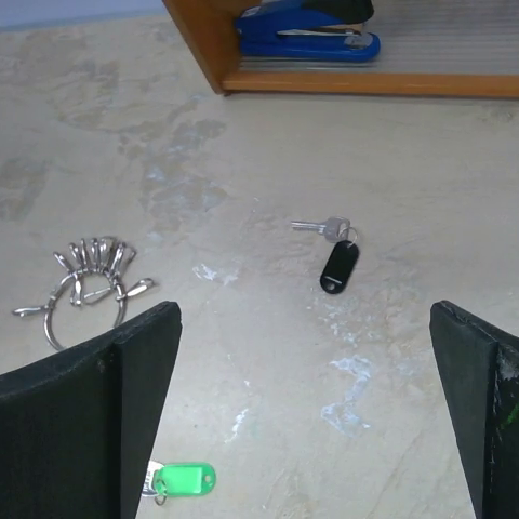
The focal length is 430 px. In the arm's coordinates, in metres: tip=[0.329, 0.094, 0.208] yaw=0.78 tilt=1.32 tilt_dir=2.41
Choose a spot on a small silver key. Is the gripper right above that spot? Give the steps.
Small silver key: pixel (335, 226)
Spot straight below the gripper: (365, 386)
Offset right in the picture: about -0.019 m
Offset up in the picture: about 0.137 m
Picture right, in the arm's axes = (cos(yaw), sin(yaw)) = (cos(0.78), sin(0.78)) = (0.711, 0.703)
Picture up, in the arm's axes = (-sin(yaw), cos(yaw)) = (-0.703, 0.711)
Move = offset right * picture right + offset up * picture up = -0.019 * (0.711, 0.703) + 0.137 * (-0.703, 0.711) = (-0.110, 0.084) m
New position = tip + move = (0.329, 0.094) + (-0.110, 0.084) = (0.219, 0.178) m
Length of the move = sqrt((-0.110)^2 + 0.084^2) = 0.138 m
Lined up (within 0.02 m)? 0.138 >= 0.02, so no
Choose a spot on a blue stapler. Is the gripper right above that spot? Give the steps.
Blue stapler: pixel (280, 27)
Spot straight below the gripper: (365, 386)
Offset right in the picture: about -0.062 m
Offset up in the picture: about 0.348 m
Picture right, in the arm's axes = (cos(yaw), sin(yaw)) = (cos(0.78), sin(0.78)) = (0.711, 0.703)
Picture up, in the arm's axes = (-sin(yaw), cos(yaw)) = (-0.703, 0.711)
Move = offset right * picture right + offset up * picture up = -0.062 * (0.711, 0.703) + 0.348 * (-0.703, 0.711) = (-0.289, 0.204) m
New position = tip + move = (0.329, 0.094) + (-0.289, 0.204) = (0.040, 0.298) m
Length of the move = sqrt((-0.289)^2 + 0.204^2) = 0.354 m
Lined up (within 0.02 m)? 0.354 >= 0.02, so no
